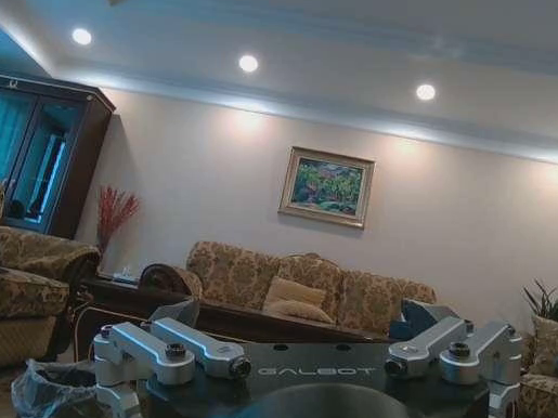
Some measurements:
**Question:** Depth to the table at [249, 321], please.
A. 1.59 m B. 0.88 m
**Answer:** A. 1.59 m

**Question:** How far is the trash bin at [53, 407] from where the picture was taken?
A. 6.31 m B. 1.02 m C. 1.87 m D. 3.44 m
**Answer:** B. 1.02 m

**Question:** Find how much deeper the spot at [450, 51] is than the spot at [20, 233] in this image.
A. 1.87 m B. 1.31 m C. 0.92 m D. 0.64 m
**Answer:** D. 0.64 m

**Question:** Which has more distance from the camera: the spot at [303, 167] or the spot at [0, 361]?
A. the spot at [303, 167] B. the spot at [0, 361]
**Answer:** A. the spot at [303, 167]

**Question:** Quick one: depth of the spot at [521, 413]?
A. 12.50 m B. 6.69 m C. 1.92 m D. 3.58 m
**Answer:** C. 1.92 m

**Question:** What's the z-distance of the spot at [193, 275] from the camera?
A. 4.79 m B. 3.37 m
**Answer:** B. 3.37 m

**Question:** The spot at [342, 15] — depth?
A. 1.68 m B. 3.06 m
**Answer:** B. 3.06 m

**Question:** Please compute the straight-line distance between the spot at [0, 361] and the trash bin at [53, 407].
A. 0.55 m B. 0.27 m C. 1.11 m
**Answer:** C. 1.11 m

